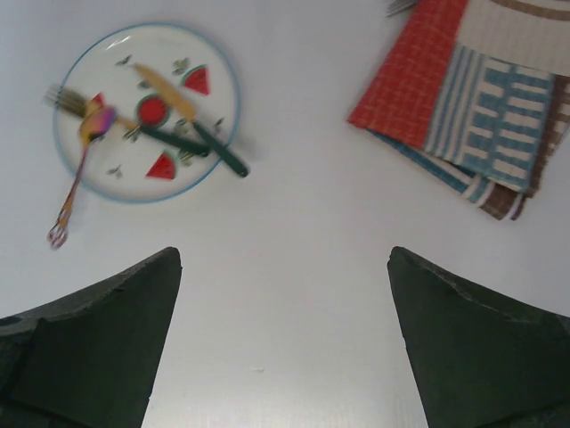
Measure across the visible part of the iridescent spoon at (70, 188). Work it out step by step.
Physical size ≈ 16.1 cm
Edges: (49, 242), (104, 107)
Size in pixels = √((104 − 49)² + (242 − 107)²) = 146 px
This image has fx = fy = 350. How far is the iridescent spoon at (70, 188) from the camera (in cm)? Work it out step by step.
Distance from the camera = focal length × physical size ÷ size in pixels = 350 × 16.1 ÷ 146 = 38.6 cm
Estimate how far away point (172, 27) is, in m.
0.397
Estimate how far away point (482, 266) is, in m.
0.345
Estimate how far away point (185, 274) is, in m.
0.366
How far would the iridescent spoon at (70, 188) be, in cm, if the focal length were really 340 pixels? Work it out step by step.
Distance from the camera = focal length × physical size ÷ size in pixels = 340 × 16.1 ÷ 146 = 37.5 cm
